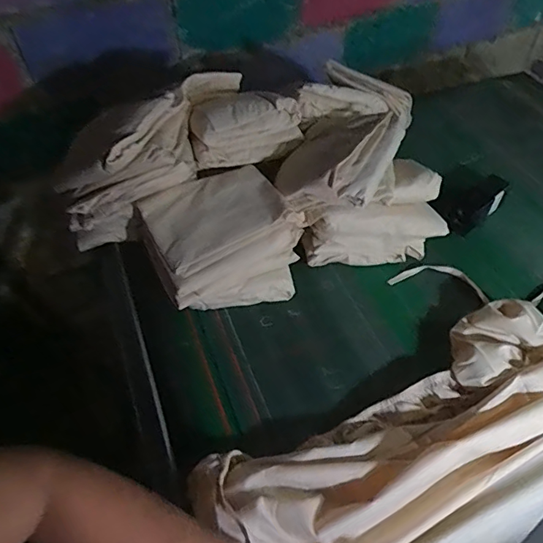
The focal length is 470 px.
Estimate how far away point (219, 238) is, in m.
0.793
